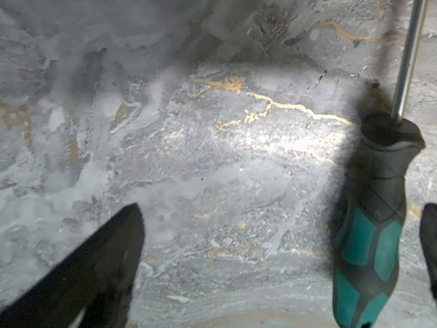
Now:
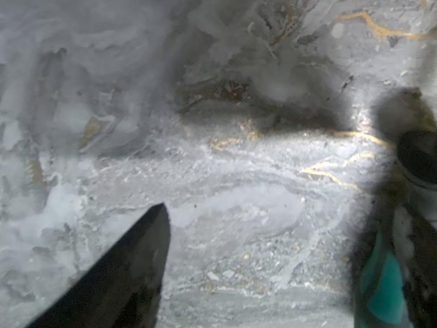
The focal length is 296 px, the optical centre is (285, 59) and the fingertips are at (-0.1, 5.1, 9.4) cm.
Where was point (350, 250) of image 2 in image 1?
[329, 218]
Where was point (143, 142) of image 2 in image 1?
[162, 124]
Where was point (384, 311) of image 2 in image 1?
[354, 256]
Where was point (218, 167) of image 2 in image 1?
[222, 145]
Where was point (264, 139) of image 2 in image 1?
[258, 121]
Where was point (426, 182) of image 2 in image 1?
[380, 146]
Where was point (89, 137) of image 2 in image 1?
[118, 120]
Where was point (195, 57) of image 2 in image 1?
[206, 55]
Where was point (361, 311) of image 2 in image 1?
[337, 262]
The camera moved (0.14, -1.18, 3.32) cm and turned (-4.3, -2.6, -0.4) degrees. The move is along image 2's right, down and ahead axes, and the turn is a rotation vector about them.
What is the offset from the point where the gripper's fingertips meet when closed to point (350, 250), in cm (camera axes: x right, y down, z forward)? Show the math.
In image 1: (329, 218)
Lens distortion: small
With the camera's turn undone = (329, 218) rotated by (4.3, 2.6, 0.4) degrees = (340, 192)
Parallax in y = 192 − 250 = -58 px
Pixels from centre = 192 − 59 = 133 px
Depth = (focal length × move down − pixels from centre × move ahead) / parallax = (296 × (-1.18) − 133 × 3.32) / (-58) = (-349.28 − 441.56) / (-58) = -790.84 / (-58) = 13.6 cm
Right of the camera ≈ 3.0 cm
Down from the camera ≈ 8.2 cm
From the fingertips = (right, down, depth) − fingertips = (3.0, 8.2, 13.6) − (-0.1, 5.1, 9.4) = (3.1, 3.1, 4.2) cm
If I closed now, would that point be between the fingertips? no
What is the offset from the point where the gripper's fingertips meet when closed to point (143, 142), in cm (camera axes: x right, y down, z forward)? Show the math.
In image 1: (162, 124)
Lens distortion: small
With the camera's turn undone = (162, 124) rotated by (4.3, 2.6, 0.4) degrees = (179, 99)
Parallax in y = 99 − 142 = -43 px
Pixels from centre = 99 − 59 = 40 px
Depth = (focal length × move down − pixels from centre × move ahead) / parallax = (296 × (-1.18) − 40 × 3.32) / (-43) = (-349.28 − 132.8) / (-43) = -482.08 / (-43) = 11.2 cm
Right of the camera ≈ -5.4 cm
Down from the camera ≈ 2.9 cm
From the fingertips = (right, down, depth) − fingertips = (-5.4, 2.9, 11.2) − (-0.1, 5.1, 9.4) = (-5.3, -2.2, 1.8) cm
If I closed now, would that point be between the fingertips? no
